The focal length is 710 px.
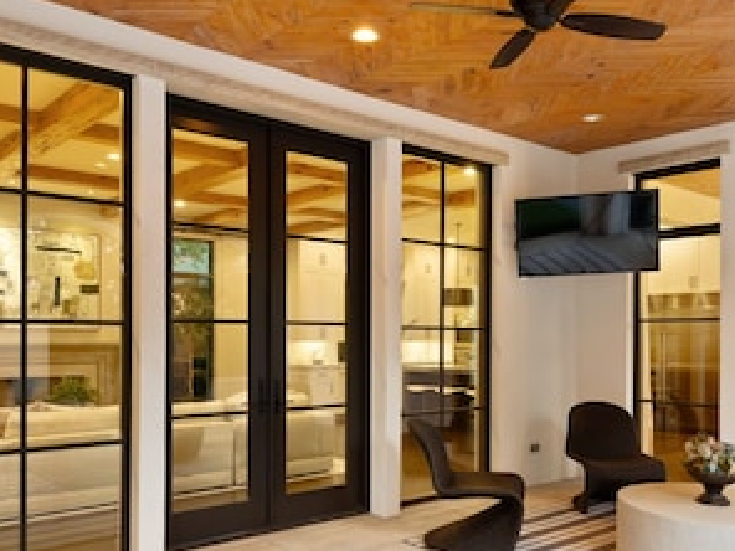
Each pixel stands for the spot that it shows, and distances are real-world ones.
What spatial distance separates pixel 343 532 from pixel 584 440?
7.57ft

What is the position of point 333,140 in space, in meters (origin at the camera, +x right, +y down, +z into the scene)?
(-0.24, -1.03, 5.61)

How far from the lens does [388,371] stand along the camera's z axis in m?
5.47

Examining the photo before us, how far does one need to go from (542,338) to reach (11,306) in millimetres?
4547

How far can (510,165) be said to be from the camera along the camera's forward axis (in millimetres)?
6547

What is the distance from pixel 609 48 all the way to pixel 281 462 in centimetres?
357

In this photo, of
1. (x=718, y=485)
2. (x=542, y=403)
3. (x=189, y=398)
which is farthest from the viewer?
(x=542, y=403)

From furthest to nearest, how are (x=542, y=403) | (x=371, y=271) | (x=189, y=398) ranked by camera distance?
(x=542, y=403), (x=371, y=271), (x=189, y=398)

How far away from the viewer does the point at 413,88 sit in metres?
5.28

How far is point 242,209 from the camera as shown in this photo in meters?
5.10

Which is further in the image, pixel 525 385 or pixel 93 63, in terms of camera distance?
pixel 525 385

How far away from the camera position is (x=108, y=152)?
441 centimetres

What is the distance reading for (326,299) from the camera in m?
5.51

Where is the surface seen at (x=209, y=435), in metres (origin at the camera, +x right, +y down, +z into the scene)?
(-1.07, 1.11, 4.85)

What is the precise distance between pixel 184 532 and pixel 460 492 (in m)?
1.86

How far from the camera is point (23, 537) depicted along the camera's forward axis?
397cm

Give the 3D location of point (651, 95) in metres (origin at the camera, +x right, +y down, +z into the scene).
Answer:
(2.14, -1.33, 5.27)

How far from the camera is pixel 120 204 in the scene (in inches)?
172

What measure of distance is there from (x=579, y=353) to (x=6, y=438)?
5055mm

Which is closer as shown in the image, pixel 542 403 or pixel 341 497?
pixel 341 497

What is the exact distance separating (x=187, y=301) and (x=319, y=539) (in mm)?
1862

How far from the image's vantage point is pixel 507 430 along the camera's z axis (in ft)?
20.5

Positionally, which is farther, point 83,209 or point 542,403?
point 542,403
